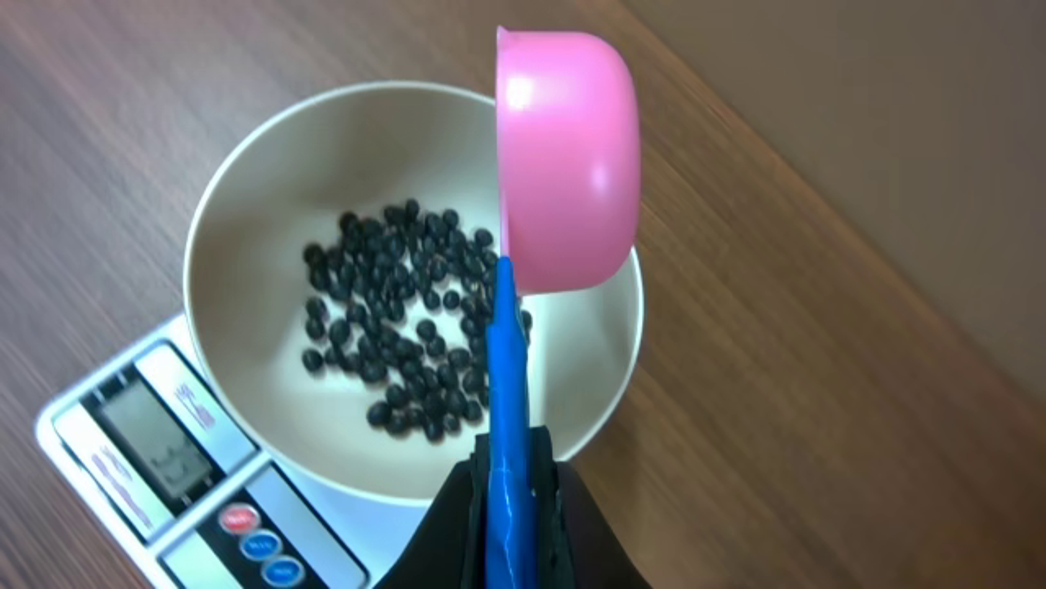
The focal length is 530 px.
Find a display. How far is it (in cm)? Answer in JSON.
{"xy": [169, 455], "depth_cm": 22.3}
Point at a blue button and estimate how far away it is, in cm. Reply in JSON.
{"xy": [259, 545], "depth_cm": 21.9}
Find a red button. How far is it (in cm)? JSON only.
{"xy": [237, 521], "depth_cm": 22.0}
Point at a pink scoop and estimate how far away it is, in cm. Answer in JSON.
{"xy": [567, 116], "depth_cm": 11.9}
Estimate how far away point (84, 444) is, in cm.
21.7
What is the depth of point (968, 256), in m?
0.374
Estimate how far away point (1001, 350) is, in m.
0.398
